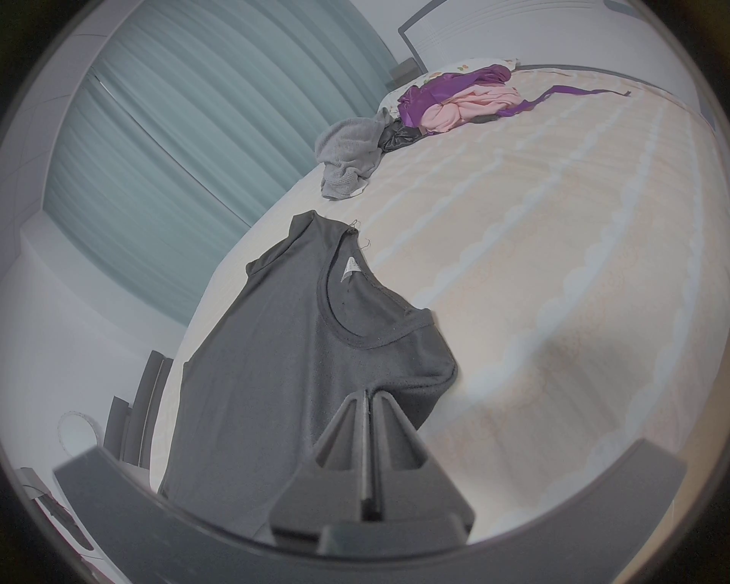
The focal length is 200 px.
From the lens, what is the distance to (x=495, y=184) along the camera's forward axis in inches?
6.60

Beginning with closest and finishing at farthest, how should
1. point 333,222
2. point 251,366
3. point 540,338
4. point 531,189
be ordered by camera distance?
point 540,338, point 531,189, point 251,366, point 333,222

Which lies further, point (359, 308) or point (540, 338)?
point (359, 308)

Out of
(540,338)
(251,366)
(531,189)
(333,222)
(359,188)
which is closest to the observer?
(540,338)

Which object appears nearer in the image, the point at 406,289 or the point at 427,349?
the point at 427,349

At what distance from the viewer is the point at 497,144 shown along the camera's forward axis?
0.198 metres

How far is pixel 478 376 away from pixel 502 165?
0.749 ft

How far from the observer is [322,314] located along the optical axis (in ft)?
0.648

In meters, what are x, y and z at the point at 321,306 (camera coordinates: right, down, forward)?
(-0.045, 0.016, 0.204)

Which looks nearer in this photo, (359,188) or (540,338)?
(540,338)

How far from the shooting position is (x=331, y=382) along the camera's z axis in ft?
0.491

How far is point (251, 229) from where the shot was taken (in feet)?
3.648

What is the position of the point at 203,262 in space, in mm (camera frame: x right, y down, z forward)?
(-1524, -276, 1545)

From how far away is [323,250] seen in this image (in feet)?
0.912

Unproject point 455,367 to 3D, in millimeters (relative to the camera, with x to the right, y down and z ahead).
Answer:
(55, 46, 108)

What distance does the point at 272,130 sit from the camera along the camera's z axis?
3.498 ft

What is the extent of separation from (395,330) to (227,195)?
1.744m

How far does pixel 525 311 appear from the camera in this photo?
4.00 inches

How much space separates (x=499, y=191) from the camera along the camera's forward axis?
0.525 ft

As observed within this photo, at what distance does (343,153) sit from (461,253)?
0.331m

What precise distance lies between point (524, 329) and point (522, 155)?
0.213m

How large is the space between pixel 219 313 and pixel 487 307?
622 millimetres

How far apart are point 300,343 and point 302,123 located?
1.577 metres
